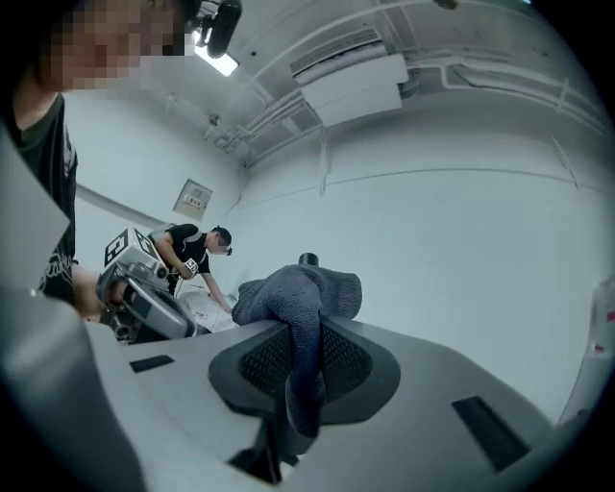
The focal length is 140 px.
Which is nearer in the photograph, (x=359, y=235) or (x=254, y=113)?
(x=359, y=235)

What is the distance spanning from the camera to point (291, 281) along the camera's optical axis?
101 mm

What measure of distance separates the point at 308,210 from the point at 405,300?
3.638 feet

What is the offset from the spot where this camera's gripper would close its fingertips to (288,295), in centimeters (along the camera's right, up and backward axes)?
(-0.4, 1.9, 1.3)

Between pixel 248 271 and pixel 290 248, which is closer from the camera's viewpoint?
pixel 290 248

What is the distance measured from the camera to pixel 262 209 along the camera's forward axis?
1.91 metres

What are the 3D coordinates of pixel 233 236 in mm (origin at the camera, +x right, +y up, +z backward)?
(-1156, 115, -2171)

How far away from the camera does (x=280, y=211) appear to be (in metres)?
1.67

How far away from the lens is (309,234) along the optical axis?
131.6 cm

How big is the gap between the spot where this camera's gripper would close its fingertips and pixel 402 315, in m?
0.91

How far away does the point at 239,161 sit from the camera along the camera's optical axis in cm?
248.7

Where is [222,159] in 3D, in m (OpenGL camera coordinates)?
(-1.511, 1.530, -2.213)

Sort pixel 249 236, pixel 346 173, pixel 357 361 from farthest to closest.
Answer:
pixel 249 236, pixel 346 173, pixel 357 361

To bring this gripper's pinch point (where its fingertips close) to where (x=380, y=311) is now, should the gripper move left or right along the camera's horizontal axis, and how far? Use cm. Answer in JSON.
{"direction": "right", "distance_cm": 46.4}

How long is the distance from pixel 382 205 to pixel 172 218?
2.66 metres

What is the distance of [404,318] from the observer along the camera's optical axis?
0.69 m

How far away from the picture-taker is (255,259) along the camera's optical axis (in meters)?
1.65

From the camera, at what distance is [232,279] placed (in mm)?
1819

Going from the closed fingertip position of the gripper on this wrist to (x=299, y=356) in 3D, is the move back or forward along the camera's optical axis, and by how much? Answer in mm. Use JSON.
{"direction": "back", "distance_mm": 20}

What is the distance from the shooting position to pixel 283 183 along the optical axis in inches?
71.38

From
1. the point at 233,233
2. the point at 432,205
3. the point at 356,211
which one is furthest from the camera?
the point at 233,233

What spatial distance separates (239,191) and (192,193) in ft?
2.88

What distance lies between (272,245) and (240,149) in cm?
201.4

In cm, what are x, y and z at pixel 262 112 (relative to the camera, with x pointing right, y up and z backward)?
(-57.9, 177.5, -152.3)

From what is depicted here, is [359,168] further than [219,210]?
No

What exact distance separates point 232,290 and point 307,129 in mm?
2552

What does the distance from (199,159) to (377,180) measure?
2.64 metres
